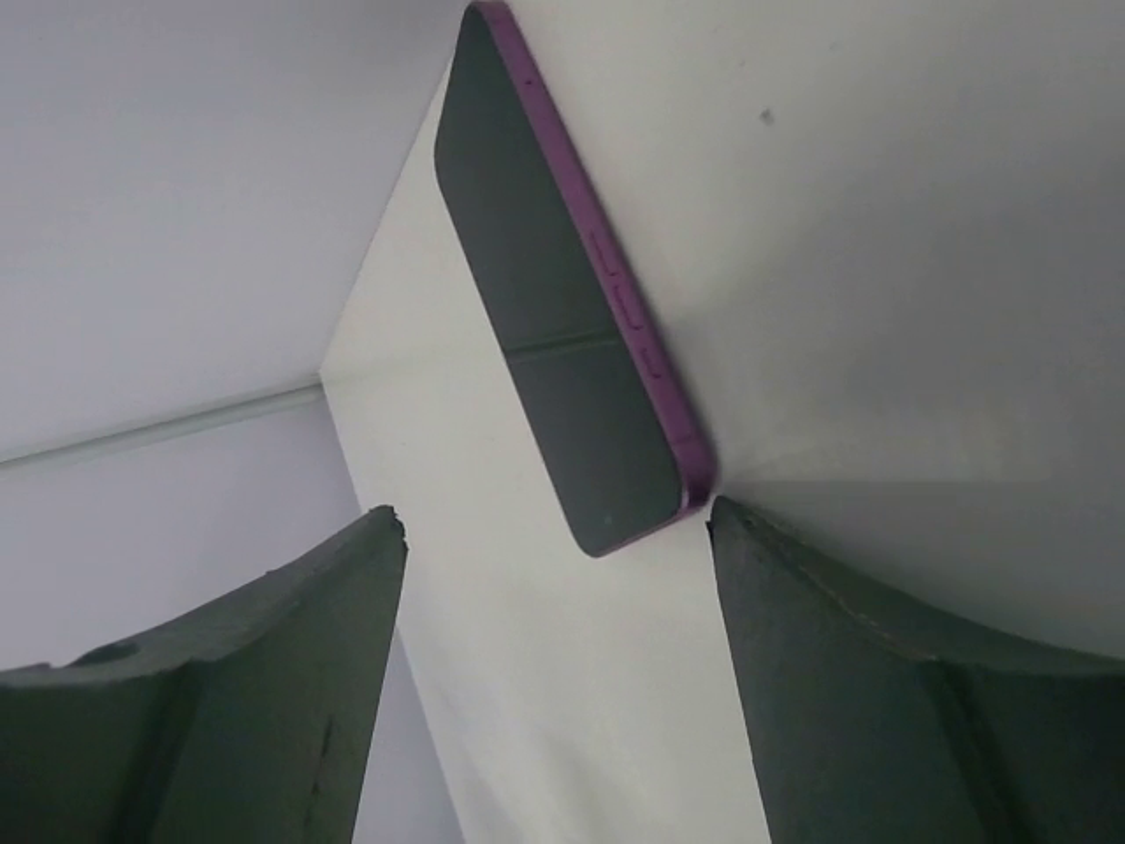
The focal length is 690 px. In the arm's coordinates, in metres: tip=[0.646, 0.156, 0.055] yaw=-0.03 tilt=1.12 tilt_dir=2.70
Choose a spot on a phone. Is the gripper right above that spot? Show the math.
Phone: pixel (626, 452)
Going straight down, the gripper lands at: (660, 479)
Gap right in the image ≈ -0.016 m
Gap up in the image ≈ -0.001 m
Image right, in the arm's axes = (cos(yaw), sin(yaw)) = (cos(-0.03), sin(-0.03)) = (1.000, -0.030)
Image up, in the arm's axes = (-sin(yaw), cos(yaw)) = (0.030, 1.000)
Move = gap right * image right + gap up * image up = -0.016 * (1.000, -0.030) + (-0.001) * (0.030, 1.000) = (-0.016, -0.001) m
Target = tip + move = (0.646, 0.156) + (-0.016, -0.001) = (0.630, 0.155) m
Distance to move = sqrt((-0.016)^2 + (-0.001)^2) = 0.016 m
Lined up (within 0.02 m)? 0.016 < 0.02, so yes
